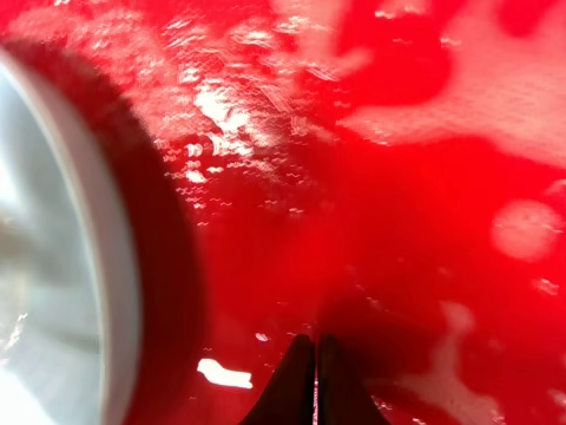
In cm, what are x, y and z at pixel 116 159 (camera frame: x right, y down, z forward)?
(-4.9, -1.6, 11.8)

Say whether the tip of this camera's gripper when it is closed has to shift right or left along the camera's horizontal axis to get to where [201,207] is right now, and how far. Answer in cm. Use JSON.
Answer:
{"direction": "left", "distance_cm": 3.0}

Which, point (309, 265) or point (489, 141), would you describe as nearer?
point (489, 141)

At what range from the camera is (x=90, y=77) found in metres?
0.12

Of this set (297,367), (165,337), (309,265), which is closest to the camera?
(297,367)

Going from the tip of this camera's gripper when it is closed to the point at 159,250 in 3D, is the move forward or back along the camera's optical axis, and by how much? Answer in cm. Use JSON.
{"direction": "forward", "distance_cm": 1.9}

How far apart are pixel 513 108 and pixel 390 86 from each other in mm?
25

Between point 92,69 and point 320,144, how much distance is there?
79mm

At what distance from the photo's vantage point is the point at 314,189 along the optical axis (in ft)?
0.30

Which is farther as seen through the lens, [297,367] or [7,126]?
[7,126]

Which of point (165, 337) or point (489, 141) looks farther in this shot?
point (165, 337)

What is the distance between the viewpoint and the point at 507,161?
7.3cm

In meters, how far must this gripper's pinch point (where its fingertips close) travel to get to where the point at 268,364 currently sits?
0.02

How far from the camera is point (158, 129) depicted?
112 millimetres

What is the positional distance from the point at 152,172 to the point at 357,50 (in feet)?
0.21

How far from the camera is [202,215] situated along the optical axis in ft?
0.35

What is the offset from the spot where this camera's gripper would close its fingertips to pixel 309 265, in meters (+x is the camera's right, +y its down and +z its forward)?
(-0.001, -0.022, 0.000)

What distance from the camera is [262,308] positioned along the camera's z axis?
0.10m

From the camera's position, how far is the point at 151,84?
0.366 ft

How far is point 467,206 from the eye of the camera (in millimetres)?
77

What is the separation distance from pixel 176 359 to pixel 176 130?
6.6cm

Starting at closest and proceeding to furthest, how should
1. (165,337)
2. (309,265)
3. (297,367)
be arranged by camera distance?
(297,367) < (309,265) < (165,337)

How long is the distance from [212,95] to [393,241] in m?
0.06

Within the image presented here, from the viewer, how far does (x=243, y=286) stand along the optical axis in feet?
0.34

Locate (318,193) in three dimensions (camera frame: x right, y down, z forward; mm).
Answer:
(9, -5, 92)

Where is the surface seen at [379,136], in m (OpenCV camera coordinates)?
(0.022, -0.017, 0.084)

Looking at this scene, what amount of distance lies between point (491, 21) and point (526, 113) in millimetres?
20
